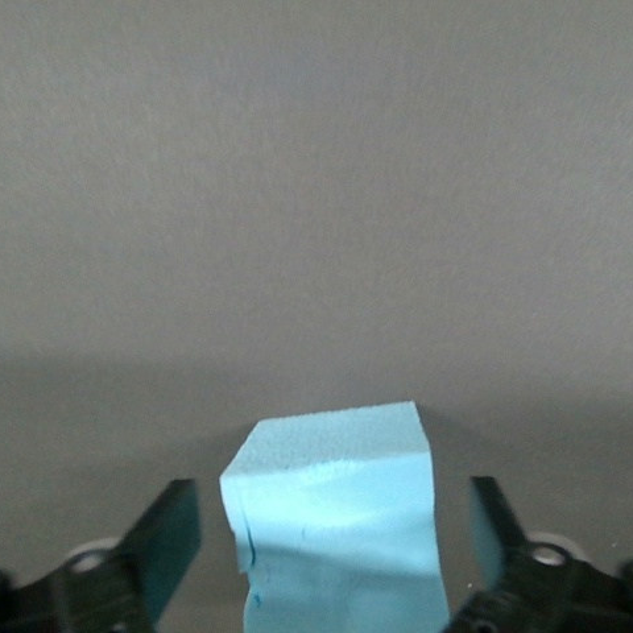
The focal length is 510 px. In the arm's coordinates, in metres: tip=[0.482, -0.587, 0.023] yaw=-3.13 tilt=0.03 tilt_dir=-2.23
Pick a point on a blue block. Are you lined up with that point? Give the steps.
Blue block: pixel (327, 491)
Going straight down, the gripper lands at: (336, 515)
Offset right in the image ~ -0.001 m
Offset up in the image ~ 0.018 m
Image right, in the arm's axes = (cos(yaw), sin(yaw)) = (cos(-3.13), sin(-3.13)) = (-1.000, -0.012)
Image up, in the arm's axes = (-sin(yaw), cos(yaw)) = (0.012, -1.000)
Move = offset right * image right + offset up * image up = -0.001 * (-1.000, -0.012) + 0.018 * (0.012, -1.000) = (0.001, -0.018) m
Target = tip + move = (0.482, -0.587) + (0.001, -0.018) = (0.483, -0.605) m
Distance to move = sqrt(0.001**2 + (-0.018)**2) = 0.018 m
Lined up (within 0.02 m)? 0.018 < 0.02, so yes
